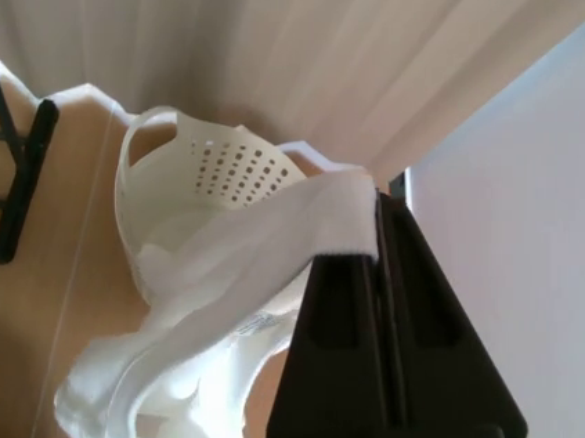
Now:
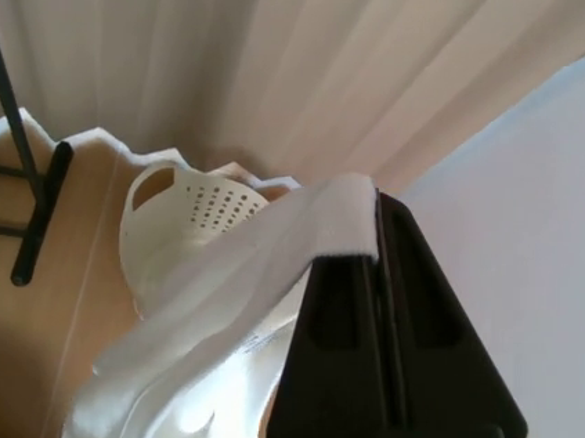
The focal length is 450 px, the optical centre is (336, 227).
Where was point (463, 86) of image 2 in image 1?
[518, 8]
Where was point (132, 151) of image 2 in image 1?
[126, 110]
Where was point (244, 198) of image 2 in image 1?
[258, 154]
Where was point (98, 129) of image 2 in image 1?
[88, 85]
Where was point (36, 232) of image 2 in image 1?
[18, 202]
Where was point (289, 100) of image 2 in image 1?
[310, 36]
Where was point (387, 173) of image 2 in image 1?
[417, 130]
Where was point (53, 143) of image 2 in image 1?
[35, 100]
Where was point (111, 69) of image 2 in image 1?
[99, 4]
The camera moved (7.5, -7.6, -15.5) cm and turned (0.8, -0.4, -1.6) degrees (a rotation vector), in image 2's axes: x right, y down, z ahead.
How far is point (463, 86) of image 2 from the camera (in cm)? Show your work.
Same point in image 1: (518, 8)
Lens distortion: small
Corrected for the turn = (518, 8) rotated by (-0.8, 0.4, 1.6) degrees = (526, 20)
Parallax in y = 20 − 86 = -66 px
Pixels from centre = 20 − 227 = -207 px
Depth = (focal length × move down − pixels from centre × move ahead) ÷ parallax = (450 × (-7.6) − (-207) × (-15.5)) ÷ (-66) = (-3420 − 3208.5) ÷ (-66) = -6628.5 ÷ (-66) = 100.4 cm
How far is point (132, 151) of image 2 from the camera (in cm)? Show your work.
Same point in image 1: (126, 110)
Lens distortion: small
Corrected for the turn = (126, 110) rotated by (-0.8, 0.4, 1.6) degrees = (134, 111)
Parallax in y = 111 − 151 = -40 px
Pixels from centre = 111 − 227 = -116 px
Depth = (focal length × move down − pixels from centre × move ahead) ÷ parallax = (450 × (-7.6) − (-116) × (-15.5)) ÷ (-40) = (-3420 − 1798) ÷ (-40) = -5218 ÷ (-40) = 130.4 cm
